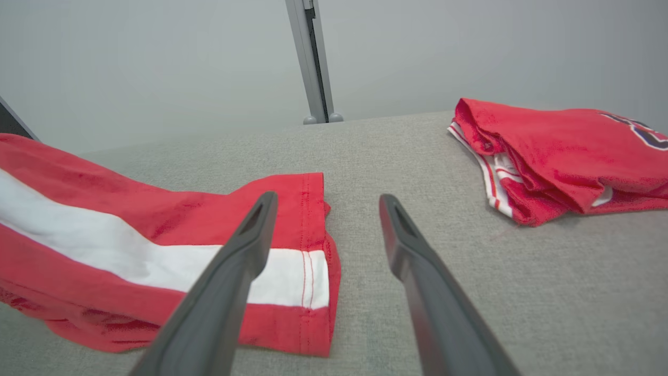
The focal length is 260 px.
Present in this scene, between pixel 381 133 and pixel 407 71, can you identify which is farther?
pixel 407 71

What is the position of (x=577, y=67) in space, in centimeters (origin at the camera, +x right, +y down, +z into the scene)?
(54.5, -27.0, 55.9)

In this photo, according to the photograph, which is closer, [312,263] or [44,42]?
[312,263]

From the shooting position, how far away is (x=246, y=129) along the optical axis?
747mm

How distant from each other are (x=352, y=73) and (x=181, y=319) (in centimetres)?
65.1

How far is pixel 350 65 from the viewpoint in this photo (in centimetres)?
61.2

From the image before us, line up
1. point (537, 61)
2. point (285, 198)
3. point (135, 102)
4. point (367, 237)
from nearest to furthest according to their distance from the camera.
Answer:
point (367, 237) < point (285, 198) < point (537, 61) < point (135, 102)

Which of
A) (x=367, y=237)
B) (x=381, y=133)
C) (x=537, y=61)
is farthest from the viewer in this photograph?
(x=537, y=61)

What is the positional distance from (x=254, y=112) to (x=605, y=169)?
70.1cm

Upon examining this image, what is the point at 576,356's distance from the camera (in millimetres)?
143

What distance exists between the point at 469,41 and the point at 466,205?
0.50 meters

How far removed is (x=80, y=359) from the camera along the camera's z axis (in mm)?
178

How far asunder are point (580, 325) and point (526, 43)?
61.5cm

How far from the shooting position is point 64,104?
2.464ft

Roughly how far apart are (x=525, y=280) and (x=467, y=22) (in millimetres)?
561

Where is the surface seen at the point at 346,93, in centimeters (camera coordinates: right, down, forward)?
(3.2, -24.4, 65.9)

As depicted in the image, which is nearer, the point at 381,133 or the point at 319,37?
the point at 381,133

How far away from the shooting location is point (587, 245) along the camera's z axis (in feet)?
0.62

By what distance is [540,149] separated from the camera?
0.744 feet

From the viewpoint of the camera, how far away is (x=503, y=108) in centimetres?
29.3

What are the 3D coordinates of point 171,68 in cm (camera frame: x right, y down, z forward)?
(-42.1, -31.0, 65.0)

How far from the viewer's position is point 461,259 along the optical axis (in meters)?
0.20

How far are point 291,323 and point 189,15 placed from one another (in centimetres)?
69.2
